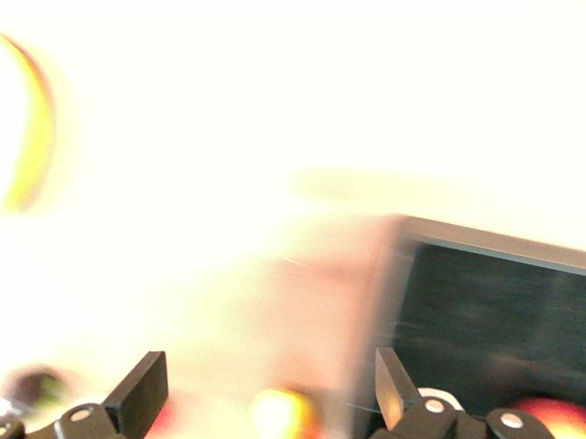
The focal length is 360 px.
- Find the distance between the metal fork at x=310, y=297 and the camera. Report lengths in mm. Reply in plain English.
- This photo doesn't show any metal fork.
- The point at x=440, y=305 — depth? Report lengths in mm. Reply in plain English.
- Seen from the camera, the point at x=440, y=305 lies at a depth of 341 millimeters.
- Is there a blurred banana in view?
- Yes.
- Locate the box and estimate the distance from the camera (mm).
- x=494, y=312, 335 millimeters
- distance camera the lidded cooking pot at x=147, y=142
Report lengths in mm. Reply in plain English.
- I can't see the lidded cooking pot here.
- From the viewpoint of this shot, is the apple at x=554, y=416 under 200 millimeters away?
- No.
